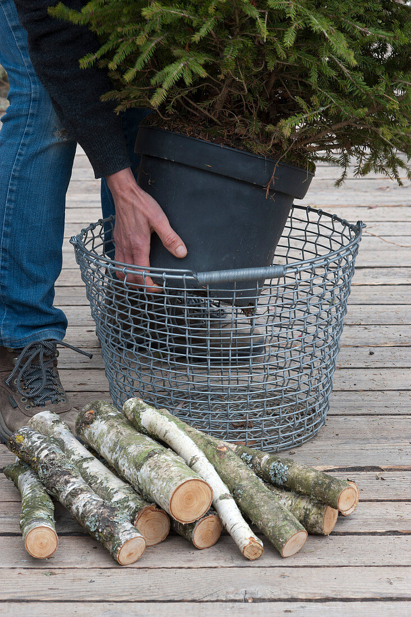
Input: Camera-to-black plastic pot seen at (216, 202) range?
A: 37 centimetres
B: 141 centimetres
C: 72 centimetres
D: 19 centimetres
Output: B: 141 centimetres
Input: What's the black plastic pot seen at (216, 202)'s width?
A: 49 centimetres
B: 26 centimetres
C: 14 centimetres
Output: B: 26 centimetres
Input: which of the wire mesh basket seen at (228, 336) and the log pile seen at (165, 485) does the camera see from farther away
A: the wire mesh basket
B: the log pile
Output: A: the wire mesh basket
